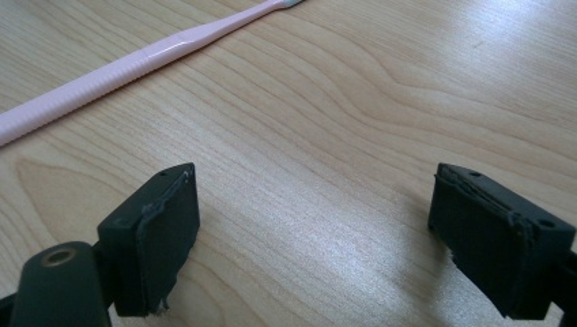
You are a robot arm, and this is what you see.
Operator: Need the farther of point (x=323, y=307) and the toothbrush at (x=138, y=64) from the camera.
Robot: the toothbrush at (x=138, y=64)
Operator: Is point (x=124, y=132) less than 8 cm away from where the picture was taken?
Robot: no
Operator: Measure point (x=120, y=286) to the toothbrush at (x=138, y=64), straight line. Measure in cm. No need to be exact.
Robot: ~11 cm
